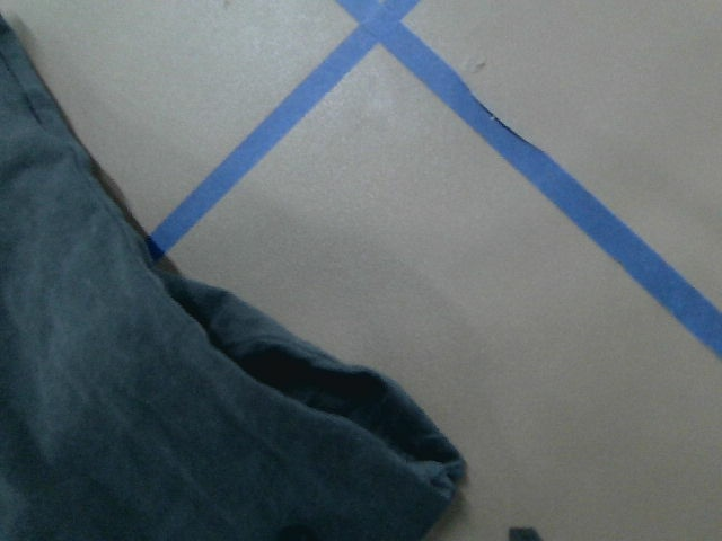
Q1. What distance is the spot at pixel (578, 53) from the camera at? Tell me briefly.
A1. 6.5 inches or so.

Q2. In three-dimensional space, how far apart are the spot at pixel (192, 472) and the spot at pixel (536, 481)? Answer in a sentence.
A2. I get 4.0 inches.

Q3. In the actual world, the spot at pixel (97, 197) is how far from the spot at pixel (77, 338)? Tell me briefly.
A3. Around 1.8 inches, point to point.

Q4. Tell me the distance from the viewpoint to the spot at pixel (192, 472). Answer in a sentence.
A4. I'd say 6.2 inches.

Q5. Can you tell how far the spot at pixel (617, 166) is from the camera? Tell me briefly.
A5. Close to 6.2 inches.

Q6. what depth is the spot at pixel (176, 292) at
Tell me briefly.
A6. 6.9 inches or so.

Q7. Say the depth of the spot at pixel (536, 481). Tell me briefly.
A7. Somewhere near 5.9 inches.

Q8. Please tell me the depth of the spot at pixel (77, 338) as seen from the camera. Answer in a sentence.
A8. It's 6.2 inches away.

